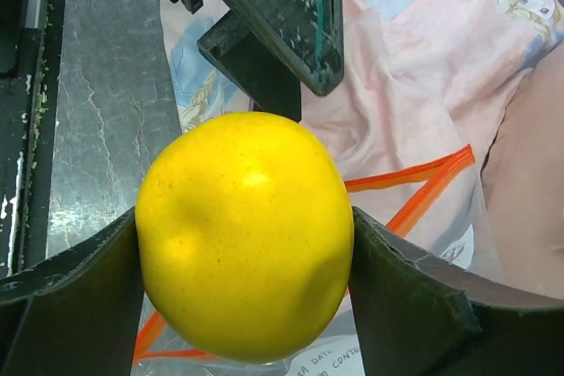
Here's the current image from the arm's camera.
Question: Could you tell me the width of the yellow fruit at column 244, row 211? Answer in a sentence.
Answer: The yellow fruit at column 244, row 211 is roughly 2.6 inches across.

Question: What is the depth value of the yellow fruit at column 244, row 211? Answer in a sentence.
Answer: Measured from the camera, the yellow fruit at column 244, row 211 is 4.2 inches away.

